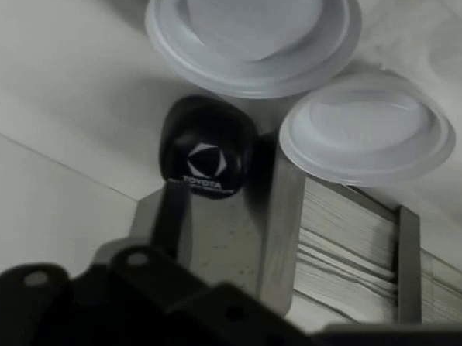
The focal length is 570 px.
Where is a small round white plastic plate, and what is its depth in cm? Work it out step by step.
Position in the image: (369, 137)
Opposite edges: (287, 155), (440, 109)
Apparent size = sqrt((440 - 287)^2 + (155 - 109)^2) = 160 px
Physical size ≈ 8.8 cm
Distance = focal length * physical size / apparent size = 570 * 8.8 / 160 = 31.4 cm
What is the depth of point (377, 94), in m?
0.29
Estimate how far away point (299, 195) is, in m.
0.33
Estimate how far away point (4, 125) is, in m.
0.38
